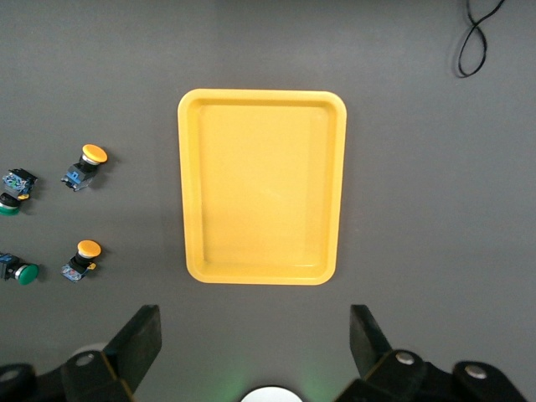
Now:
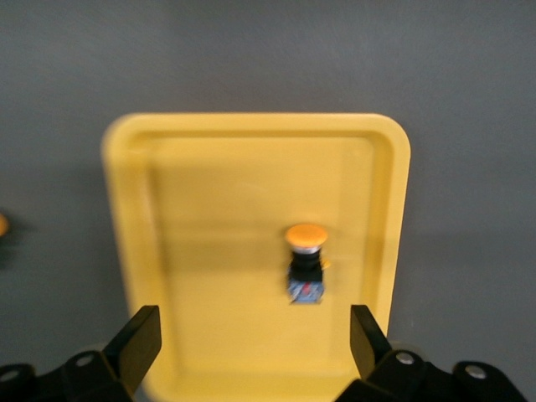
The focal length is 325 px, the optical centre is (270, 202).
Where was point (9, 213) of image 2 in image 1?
[111, 150]
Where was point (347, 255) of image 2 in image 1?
[314, 180]
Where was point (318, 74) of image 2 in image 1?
[297, 71]
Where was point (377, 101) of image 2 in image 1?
[329, 87]
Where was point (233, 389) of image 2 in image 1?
[241, 272]
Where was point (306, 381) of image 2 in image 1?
[289, 269]
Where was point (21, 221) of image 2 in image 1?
[117, 155]
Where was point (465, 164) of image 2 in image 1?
[381, 124]
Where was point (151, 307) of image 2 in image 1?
on the gripper
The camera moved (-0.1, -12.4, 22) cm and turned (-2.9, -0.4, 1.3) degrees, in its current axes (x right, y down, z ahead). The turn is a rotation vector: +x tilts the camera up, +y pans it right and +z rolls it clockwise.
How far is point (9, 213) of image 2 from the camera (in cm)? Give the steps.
In image 1: (111, 150)
Lens distortion: small
Without the rotation = (111, 150) rotated by (2.9, 0.4, -1.3) degrees = (111, 137)
Disparity in x = 111 − 9 = 102 px
Pixels from centre = 111 − 270 = -159 px
Depth = (focal length × move right − pixels from centre × move ahead) ÷ disparity = (325 × (-0.1) − (-159) × 22) ÷ 102 = (-32.5 − (-3498)) ÷ 102 = 3465.5 ÷ 102 = 34.0 cm
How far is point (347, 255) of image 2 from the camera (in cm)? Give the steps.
In image 1: (314, 180)
Lens distortion: small
Without the rotation = (314, 180) rotated by (2.9, 0.4, -1.3) degrees = (316, 162)
Disparity in y = 162 − 255 = -93 px
Pixels from centre = 162 − 202 = -40 px
Depth = (focal length × move down − pixels from centre × move ahead) ÷ disparity = (325 × (-12.4) − (-40) × 22) ÷ (-93) = (-4030 − (-880)) ÷ (-93) = -3150 ÷ (-93) = 33.9 cm
